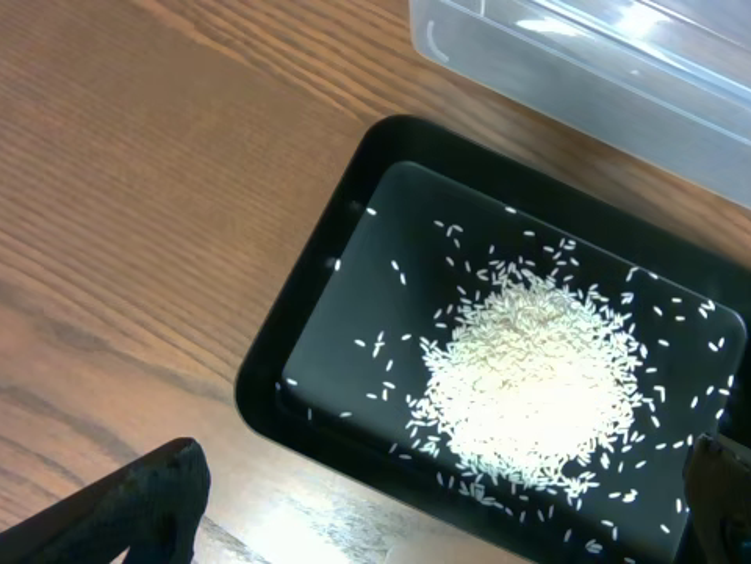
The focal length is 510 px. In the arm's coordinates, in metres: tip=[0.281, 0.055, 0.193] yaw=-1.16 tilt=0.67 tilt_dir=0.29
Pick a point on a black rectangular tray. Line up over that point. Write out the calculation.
Black rectangular tray: pixel (424, 177)
Going straight down, the gripper lands at: (411, 415)
Error right in the picture: about 0.003 m
Error up in the picture: about 0.143 m
Picture right, in the arm's axes = (cos(yaw), sin(yaw)) = (cos(-1.16), sin(-1.16)) = (0.399, -0.917)
Picture up, in the arm's axes = (-sin(yaw), cos(yaw)) = (0.917, 0.399)
Move = error right * picture right + error up * picture up = 0.003 * (0.399, -0.917) + 0.143 * (0.917, 0.399) = (0.132, 0.054) m
Target = tip + move = (0.281, 0.055) + (0.132, 0.054) = (0.413, 0.109) m
Distance to move = sqrt(0.132^2 + 0.054^2) = 0.143 m
Already lined up (within 0.02 m)? 0.143 >= 0.02, so no
